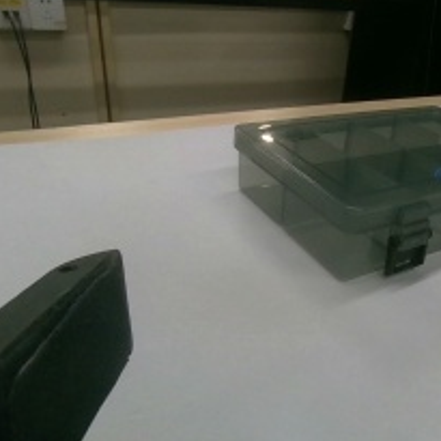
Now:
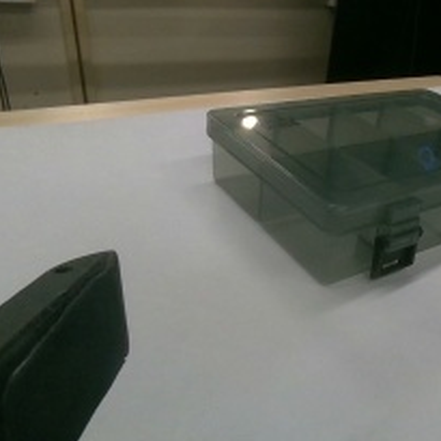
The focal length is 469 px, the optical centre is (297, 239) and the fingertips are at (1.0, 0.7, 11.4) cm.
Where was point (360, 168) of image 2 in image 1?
[375, 176]
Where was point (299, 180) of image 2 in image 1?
[320, 185]
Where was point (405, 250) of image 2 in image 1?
[416, 250]
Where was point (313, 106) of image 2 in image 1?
[332, 121]
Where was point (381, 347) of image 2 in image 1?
[394, 336]
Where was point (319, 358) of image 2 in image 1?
[336, 344]
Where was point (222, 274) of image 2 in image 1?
[246, 273]
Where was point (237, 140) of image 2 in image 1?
[262, 151]
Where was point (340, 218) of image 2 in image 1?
[357, 218]
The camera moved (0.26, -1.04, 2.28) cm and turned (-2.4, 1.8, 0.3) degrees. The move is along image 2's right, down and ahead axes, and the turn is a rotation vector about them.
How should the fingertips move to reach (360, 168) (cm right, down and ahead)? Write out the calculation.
In image 1: (375, 176)
Lens distortion: small
With the camera's turn undone = (375, 176) rotated by (2.4, -1.8, -0.3) degrees = (360, 156)
Parallax in y = 156 - 168 = -12 px
Pixels from centre = 156 - 239 = -83 px
Depth = (focal length · move down - pixels from centre · move ahead) / parallax = (469 · (-1.04) - (-83) · 2.28) / (-12) = (-487.76 - (-189.24)) / (-12) = -298.52 / (-12) = 24.9 cm
Right of the camera = (x - centre x) · depth / focal length = (360 - 297) · 24.9 / 469 = 3.3 cm
Down from the camera = (y - centre y) · depth / focal length = (168 - 239) · 24.9 / 469 = -3.8 cm
Offset = (right, down, depth) - fingertips = (3.3, -3.8, 24.9) - (1.0, 0.7, 11.4) = (2.3, -4.5, 13.5) cm
Would closing now pinch that exact spot? no
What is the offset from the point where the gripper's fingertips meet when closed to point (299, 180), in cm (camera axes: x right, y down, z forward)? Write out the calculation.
In image 1: (320, 185)
Lens distortion: small
With the camera's turn undone = (320, 185) rotated by (2.4, -1.8, -0.3) degrees = (305, 165)
Parallax in y = 165 - 180 = -15 px
Pixels from centre = 165 - 239 = -74 px
Depth = (focal length · move down - pixels from centre · move ahead) / parallax = (469 · (-1.04) - (-74) · 2.28) / (-15) = (-487.76 - (-168.72)) / (-15) = -319.04 / (-15) = 21.3 cm
Right of the camera = (x - centre x) · depth / focal length = (299 - 297) · 21.3 / 469 = 0.1 cm
Down from the camera = (y - centre y) · depth / focal length = (180 - 239) · 21.3 / 469 = -2.7 cm
Offset = (right, down, depth) - fingertips = (0.1, -2.7, 21.3) - (1.0, 0.7, 11.4) = (-0.9, -3.4, 9.9) cm
Would closing now pinch that exact spot? no
